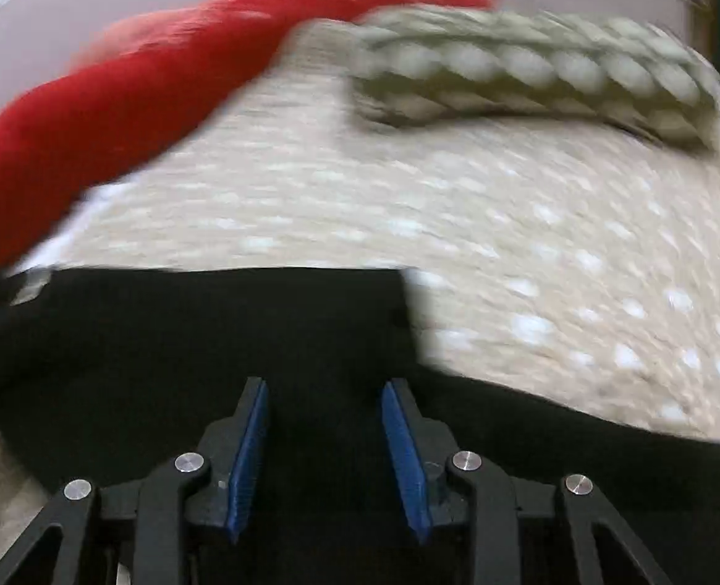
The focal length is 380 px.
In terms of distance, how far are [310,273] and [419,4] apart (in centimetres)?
78.4

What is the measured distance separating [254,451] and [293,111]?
46.8cm

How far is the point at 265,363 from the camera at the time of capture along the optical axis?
154mm

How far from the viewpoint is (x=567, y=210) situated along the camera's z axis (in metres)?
0.22

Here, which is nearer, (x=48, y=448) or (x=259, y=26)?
(x=48, y=448)

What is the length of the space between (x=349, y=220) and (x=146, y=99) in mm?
353

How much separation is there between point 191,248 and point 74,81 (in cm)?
33.4

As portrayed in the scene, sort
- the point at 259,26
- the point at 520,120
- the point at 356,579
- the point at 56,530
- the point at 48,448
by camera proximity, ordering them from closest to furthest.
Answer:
1. the point at 56,530
2. the point at 356,579
3. the point at 48,448
4. the point at 520,120
5. the point at 259,26

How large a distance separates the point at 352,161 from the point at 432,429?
26.4 cm

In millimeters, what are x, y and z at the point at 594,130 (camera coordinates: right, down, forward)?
(222, -147, 281)

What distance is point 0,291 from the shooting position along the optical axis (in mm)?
137

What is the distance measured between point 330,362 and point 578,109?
31.9 centimetres

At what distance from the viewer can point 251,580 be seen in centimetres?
8.8

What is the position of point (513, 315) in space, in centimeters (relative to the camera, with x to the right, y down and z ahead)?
(7.3, 1.1, 17.0)

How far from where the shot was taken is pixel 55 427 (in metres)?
0.14

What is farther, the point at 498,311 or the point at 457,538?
the point at 498,311

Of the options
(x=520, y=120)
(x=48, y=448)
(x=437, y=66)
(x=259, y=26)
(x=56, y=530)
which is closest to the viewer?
(x=56, y=530)

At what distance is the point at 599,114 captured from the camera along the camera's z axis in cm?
27.4

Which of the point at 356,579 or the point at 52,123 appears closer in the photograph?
the point at 356,579

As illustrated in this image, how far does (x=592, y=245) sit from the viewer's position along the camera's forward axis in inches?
7.53

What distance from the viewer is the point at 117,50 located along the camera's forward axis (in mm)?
650

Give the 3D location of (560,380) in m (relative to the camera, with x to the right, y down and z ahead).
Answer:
(0.085, 0.036, 0.141)

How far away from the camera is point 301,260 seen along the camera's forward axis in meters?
0.22
